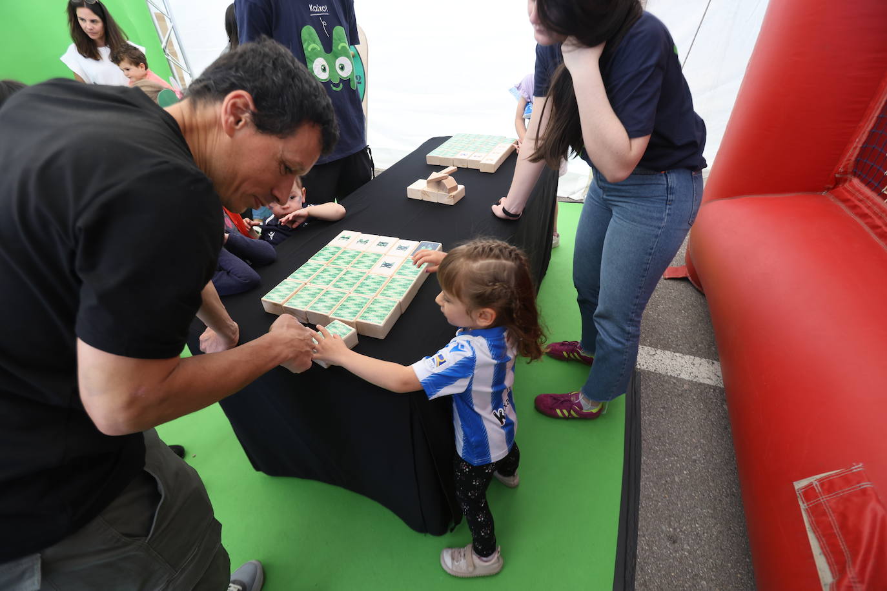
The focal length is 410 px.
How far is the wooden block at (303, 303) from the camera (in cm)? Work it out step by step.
Edges: (318, 286), (299, 322)
True size: about 12.1 cm
Apparent size = sqrt((318 - 299)^2 + (322 - 286)^2) = 41 px
Depth = focal length * true size / apparent size = 410 * 12.1 / 41 = 121.0 cm
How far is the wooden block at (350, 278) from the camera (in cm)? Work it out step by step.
Edges: (331, 287), (366, 273)
True size: about 12.4 cm
Apparent size = sqrt((366 - 331)^2 + (287 - 273)^2) = 38 px
Depth = focal length * true size / apparent size = 410 * 12.4 / 38 = 133.8 cm
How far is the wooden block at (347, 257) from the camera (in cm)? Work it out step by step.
Edges: (330, 264), (361, 252)
True size: about 11.9 cm
Apparent size = sqrt((361 - 330)^2 + (264 - 252)^2) = 33 px
Depth = focal length * true size / apparent size = 410 * 11.9 / 33 = 147.8 cm
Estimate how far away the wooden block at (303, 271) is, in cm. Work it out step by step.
Edges: (288, 278), (324, 264)
True size: about 13.0 cm
Apparent size = sqrt((324 - 288)^2 + (278 - 264)^2) = 39 px
Depth = focal length * true size / apparent size = 410 * 13.0 / 39 = 136.7 cm
